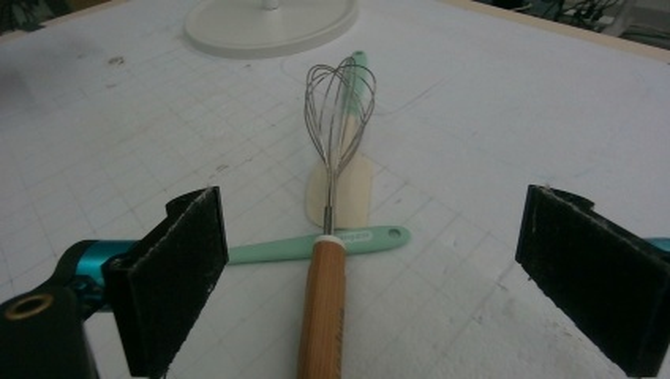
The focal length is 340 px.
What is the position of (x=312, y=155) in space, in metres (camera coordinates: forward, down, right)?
(0.246, -0.024, -0.016)

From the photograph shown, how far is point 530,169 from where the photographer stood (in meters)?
0.223

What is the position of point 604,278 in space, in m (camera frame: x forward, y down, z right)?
(0.068, 0.018, 0.054)

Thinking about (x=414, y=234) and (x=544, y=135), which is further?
(x=544, y=135)

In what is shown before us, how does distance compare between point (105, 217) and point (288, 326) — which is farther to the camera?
point (105, 217)

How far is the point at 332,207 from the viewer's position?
0.206 meters

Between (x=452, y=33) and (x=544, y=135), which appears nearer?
(x=544, y=135)

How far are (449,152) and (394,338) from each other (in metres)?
0.134

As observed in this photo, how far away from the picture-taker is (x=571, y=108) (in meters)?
0.261

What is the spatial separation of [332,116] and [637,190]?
205 mm

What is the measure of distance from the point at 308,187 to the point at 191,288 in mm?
149

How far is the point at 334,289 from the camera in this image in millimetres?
156

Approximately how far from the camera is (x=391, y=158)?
0.239m

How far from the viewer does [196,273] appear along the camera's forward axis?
0.267 ft

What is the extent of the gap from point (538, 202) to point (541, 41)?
0.322m

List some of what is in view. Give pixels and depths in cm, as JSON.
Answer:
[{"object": "whisk", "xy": [329, 261], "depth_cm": 16.4}]

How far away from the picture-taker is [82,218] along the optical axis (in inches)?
8.78

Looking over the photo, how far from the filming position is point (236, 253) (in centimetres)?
19.0
